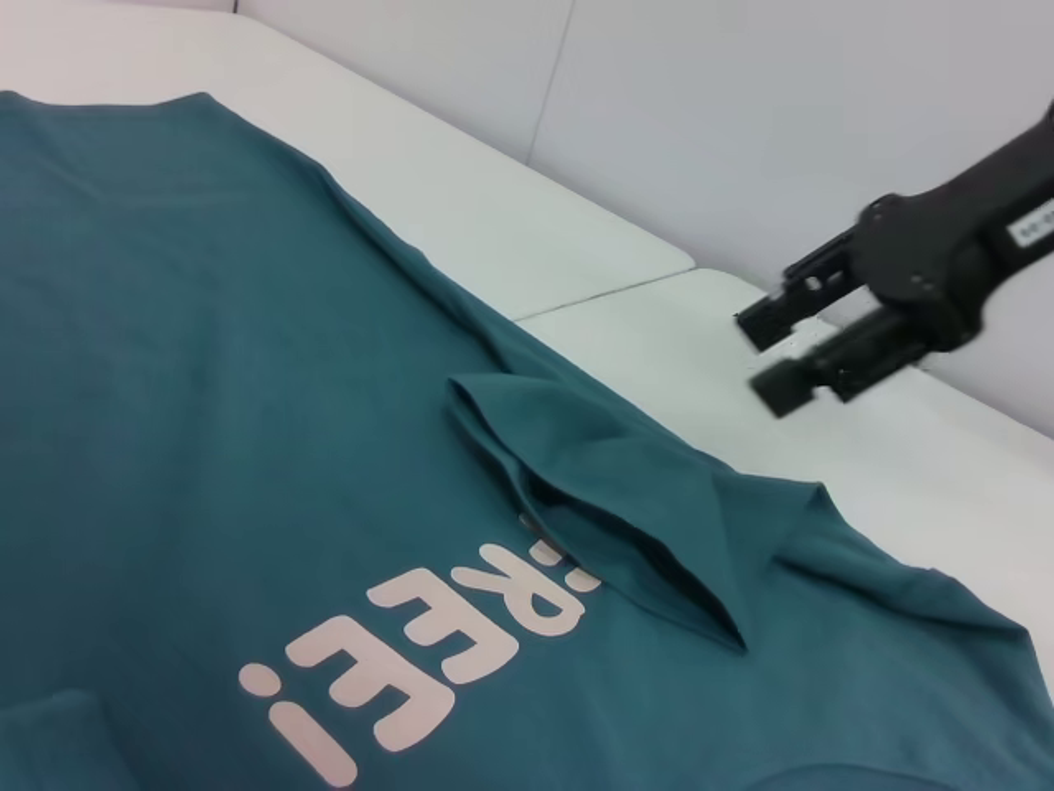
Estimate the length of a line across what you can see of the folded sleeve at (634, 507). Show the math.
Real size ≈ 14.7 cm
Opposite edges: (466, 434), (764, 563)
Size in the image = √((764 − 466)² + (563 − 434)²) = 325 px
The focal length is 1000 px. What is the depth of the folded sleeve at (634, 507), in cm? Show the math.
Distance = focal length × real size / size in the image = 1000 × 14.7 / 325 = 45.2 cm
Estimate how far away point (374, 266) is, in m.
0.613
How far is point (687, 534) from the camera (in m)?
0.445
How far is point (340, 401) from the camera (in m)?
0.468
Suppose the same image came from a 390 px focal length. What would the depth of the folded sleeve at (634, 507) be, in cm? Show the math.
Distance = focal length × real size / size in the image = 390 × 14.7 / 325 = 17.6 cm
